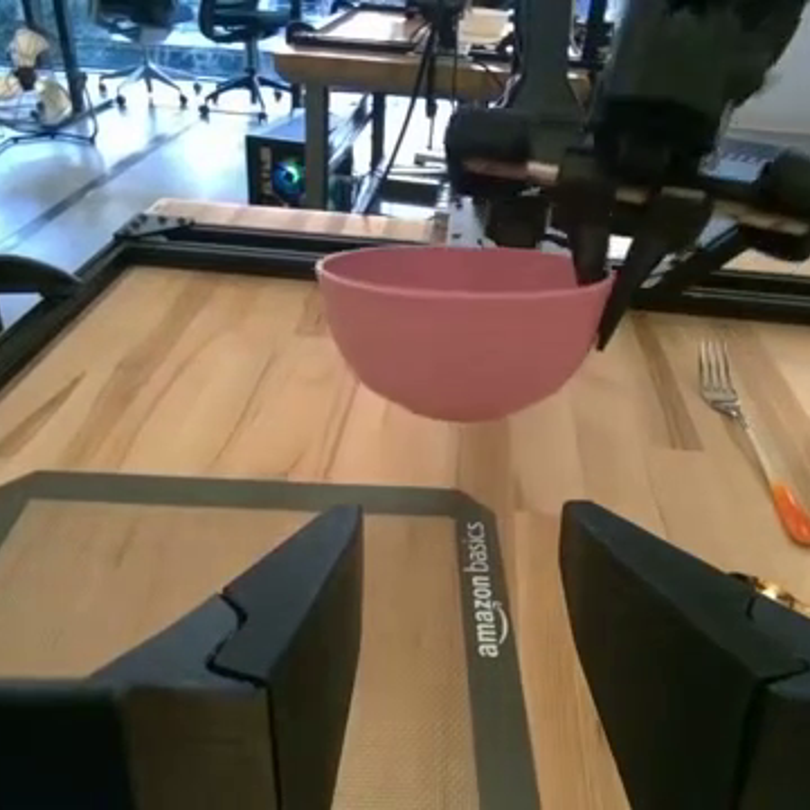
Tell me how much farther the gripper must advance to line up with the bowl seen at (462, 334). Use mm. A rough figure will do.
215
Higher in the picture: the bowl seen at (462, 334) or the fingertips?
the bowl seen at (462, 334)
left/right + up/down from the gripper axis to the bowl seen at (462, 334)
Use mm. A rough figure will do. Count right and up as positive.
[16, -22]
